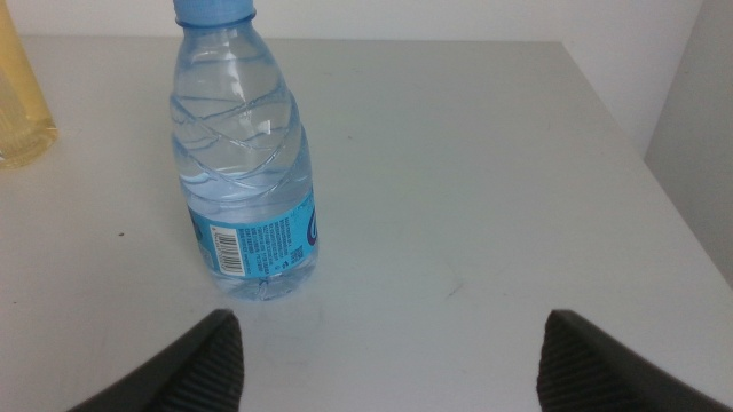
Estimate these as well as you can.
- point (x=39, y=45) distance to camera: 59.1 cm
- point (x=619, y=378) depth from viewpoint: 8.5 cm
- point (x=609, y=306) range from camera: 28.5 cm
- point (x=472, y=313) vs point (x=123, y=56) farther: point (x=123, y=56)
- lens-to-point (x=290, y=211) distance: 25.6 cm
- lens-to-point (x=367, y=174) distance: 38.8 cm
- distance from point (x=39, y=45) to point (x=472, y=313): 58.0 cm
